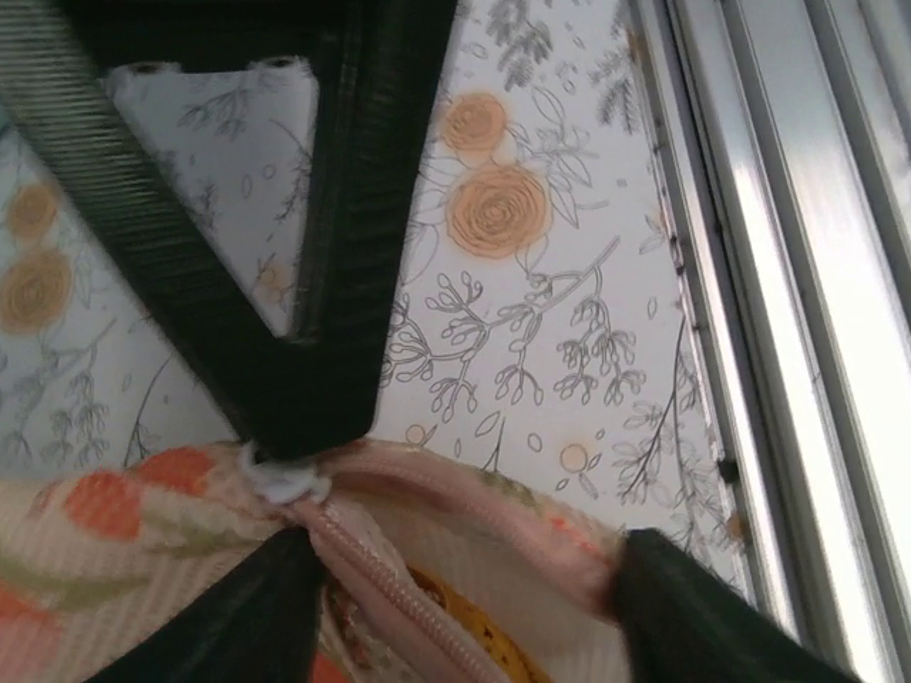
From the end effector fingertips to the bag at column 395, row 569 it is 0.5 in.
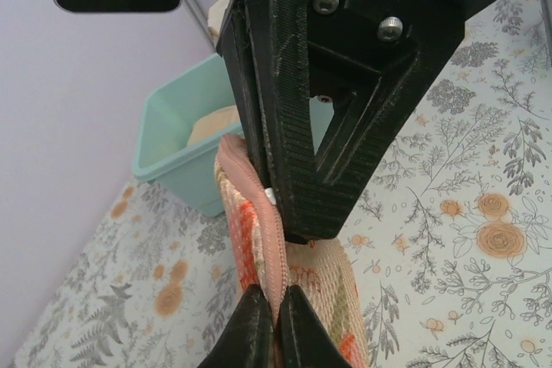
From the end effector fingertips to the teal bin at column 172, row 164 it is 12.8 in.
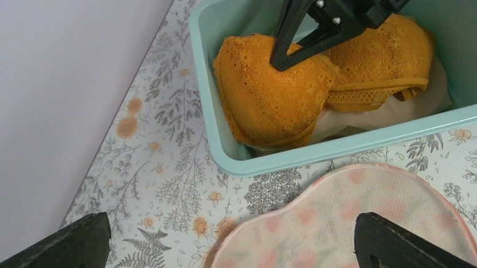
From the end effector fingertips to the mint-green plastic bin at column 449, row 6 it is 13.6 in.
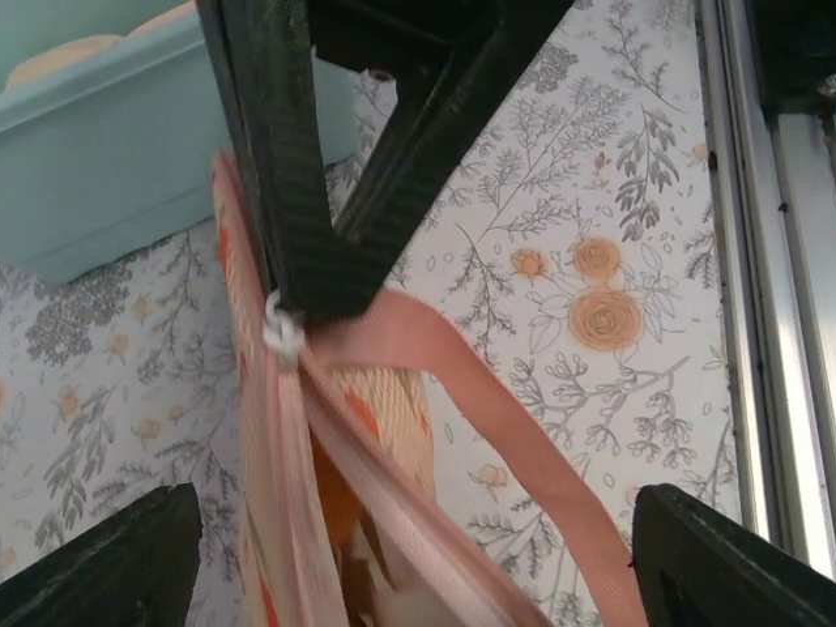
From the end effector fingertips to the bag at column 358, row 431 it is 0.7 in.
